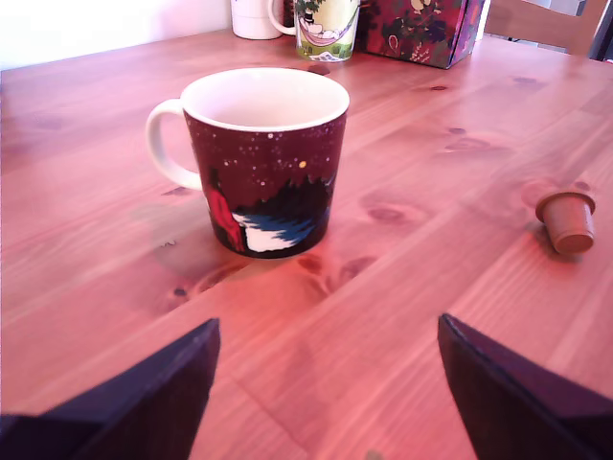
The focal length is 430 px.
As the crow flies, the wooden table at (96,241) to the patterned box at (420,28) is 42.8 centimeters.
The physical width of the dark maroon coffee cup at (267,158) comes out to 10.5 centimeters.
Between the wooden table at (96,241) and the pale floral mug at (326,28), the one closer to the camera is the wooden table.
